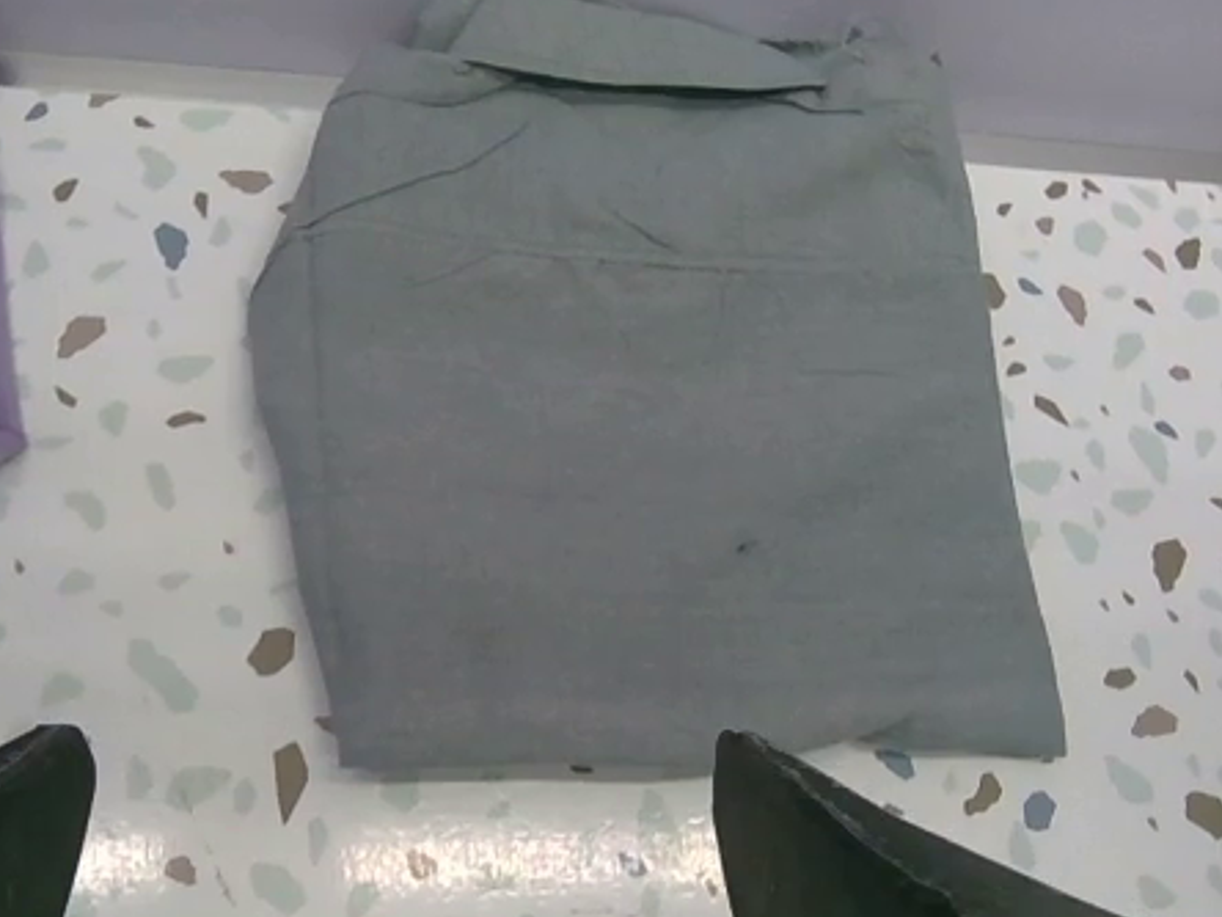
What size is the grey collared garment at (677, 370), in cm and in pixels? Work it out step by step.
Actual size ≈ 29.3 cm
Edges: (260, 393), (988, 354)
Size in the image = sqrt((988 - 260)^2 + (393 - 354)^2) = 729 px
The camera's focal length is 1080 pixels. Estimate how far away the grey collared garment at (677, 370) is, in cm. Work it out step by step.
Depth = focal length * actual size / size in the image = 1080 * 29.3 / 729 = 43.4 cm
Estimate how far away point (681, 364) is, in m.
0.417
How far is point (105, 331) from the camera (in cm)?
41.0
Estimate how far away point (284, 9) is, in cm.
45.5
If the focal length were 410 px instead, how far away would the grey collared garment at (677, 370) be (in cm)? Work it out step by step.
Depth = focal length * actual size / size in the image = 410 * 29.3 / 729 = 16.5 cm
